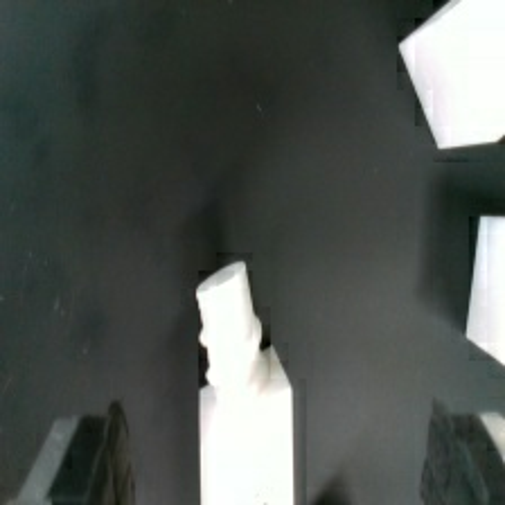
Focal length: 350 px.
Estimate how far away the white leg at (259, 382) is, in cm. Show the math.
True size ≈ 3.2 cm
Edge pixels: (209, 384), (290, 382)
Size in pixels = √((290 - 209)² + (384 - 382)²) = 81 px
Depth = focal length × true size / size in pixels = 350 × 3.2 / 81 = 13.8 cm
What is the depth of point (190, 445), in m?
0.163
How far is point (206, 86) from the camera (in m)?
0.155
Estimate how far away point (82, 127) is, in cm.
14.8
